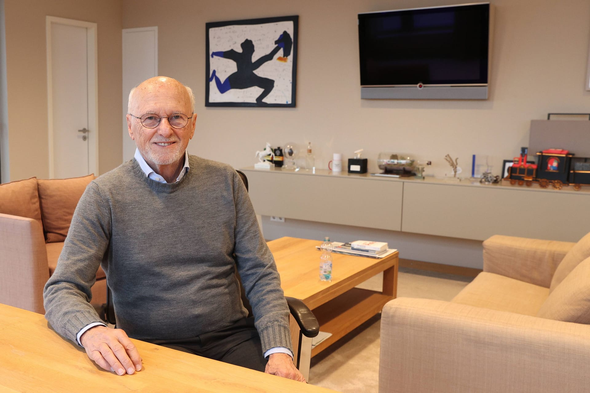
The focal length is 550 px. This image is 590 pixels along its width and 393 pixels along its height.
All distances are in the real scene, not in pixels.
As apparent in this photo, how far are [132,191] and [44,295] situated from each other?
377 mm

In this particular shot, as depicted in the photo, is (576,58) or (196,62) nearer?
(576,58)

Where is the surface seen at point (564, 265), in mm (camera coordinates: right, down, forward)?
(1176, 301, 2379)

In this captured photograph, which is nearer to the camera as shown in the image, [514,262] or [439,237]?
[514,262]

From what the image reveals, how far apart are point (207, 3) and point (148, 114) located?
4.17 m

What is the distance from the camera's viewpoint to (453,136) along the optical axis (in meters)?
4.36

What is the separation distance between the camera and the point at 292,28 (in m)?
4.94

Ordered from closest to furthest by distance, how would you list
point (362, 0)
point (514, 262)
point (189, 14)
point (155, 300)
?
point (155, 300) → point (514, 262) → point (362, 0) → point (189, 14)

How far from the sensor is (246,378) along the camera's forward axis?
107cm

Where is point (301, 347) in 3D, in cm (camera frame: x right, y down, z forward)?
(2, 50, 179)

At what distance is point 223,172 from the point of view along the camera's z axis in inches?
69.0

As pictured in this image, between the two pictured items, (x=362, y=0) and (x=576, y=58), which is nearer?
(x=576, y=58)

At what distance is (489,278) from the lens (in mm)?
2766

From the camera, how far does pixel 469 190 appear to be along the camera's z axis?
12.9ft

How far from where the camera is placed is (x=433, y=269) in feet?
14.8

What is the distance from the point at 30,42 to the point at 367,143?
11.0 ft

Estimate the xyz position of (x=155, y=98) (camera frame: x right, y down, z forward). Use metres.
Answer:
(-0.41, -0.29, 1.61)

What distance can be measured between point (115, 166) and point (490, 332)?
17.1ft

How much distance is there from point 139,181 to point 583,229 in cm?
310

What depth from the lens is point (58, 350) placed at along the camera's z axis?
46.8 inches

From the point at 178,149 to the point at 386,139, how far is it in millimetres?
3215

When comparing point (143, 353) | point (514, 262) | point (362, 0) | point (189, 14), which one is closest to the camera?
point (143, 353)

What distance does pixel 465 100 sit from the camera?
14.0ft
